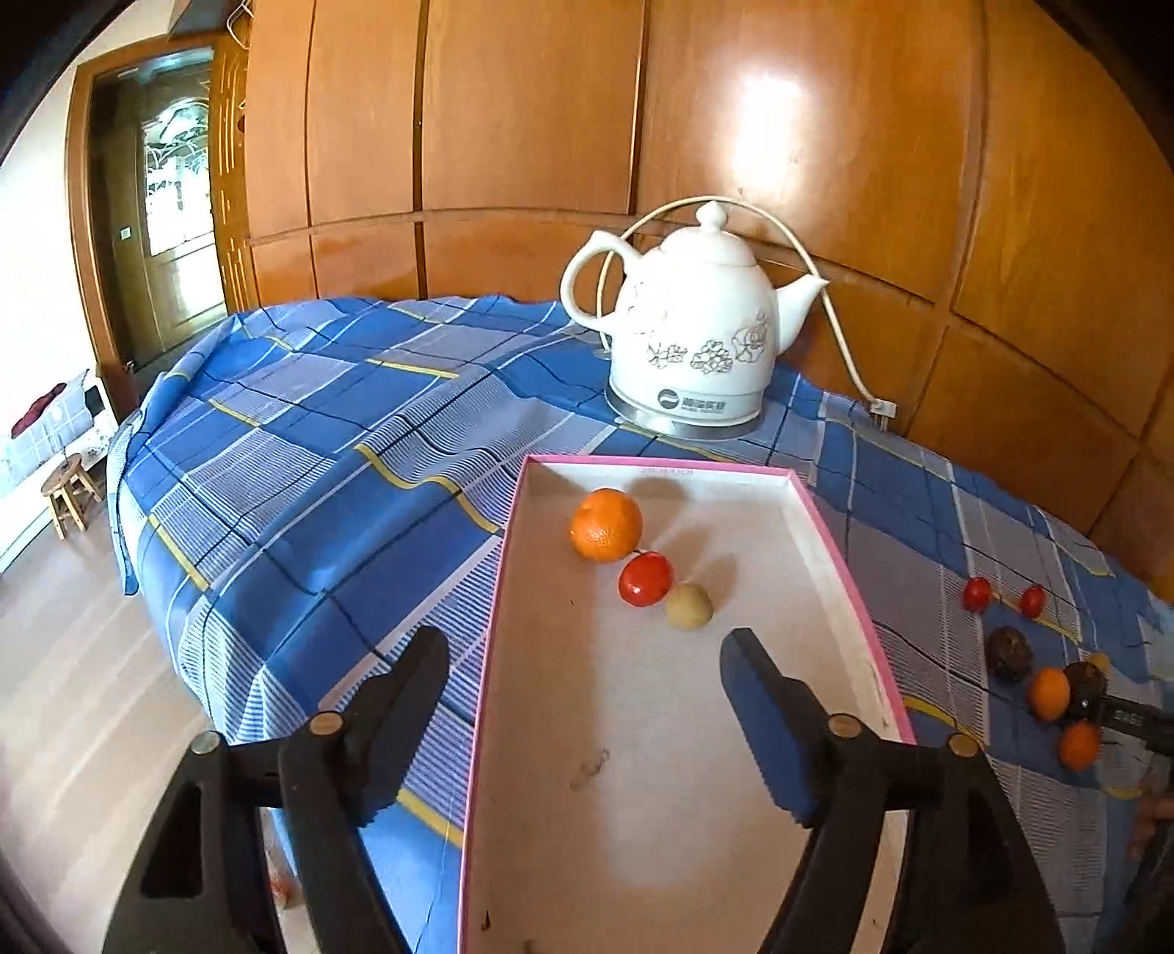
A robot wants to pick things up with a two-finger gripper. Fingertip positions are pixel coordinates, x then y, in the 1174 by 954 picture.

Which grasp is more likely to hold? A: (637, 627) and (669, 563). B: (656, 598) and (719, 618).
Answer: A

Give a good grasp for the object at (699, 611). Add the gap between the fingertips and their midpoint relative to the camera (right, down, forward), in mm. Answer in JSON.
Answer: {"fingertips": [[594, 627], [694, 564]], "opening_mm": 74, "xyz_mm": [35, 44, 239]}

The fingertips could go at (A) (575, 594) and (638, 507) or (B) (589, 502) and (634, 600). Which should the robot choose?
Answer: A

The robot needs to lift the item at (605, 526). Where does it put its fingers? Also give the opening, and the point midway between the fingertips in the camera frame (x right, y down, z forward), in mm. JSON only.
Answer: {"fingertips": [[545, 557], [652, 526]], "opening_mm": 70, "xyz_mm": [11, 17, 263]}

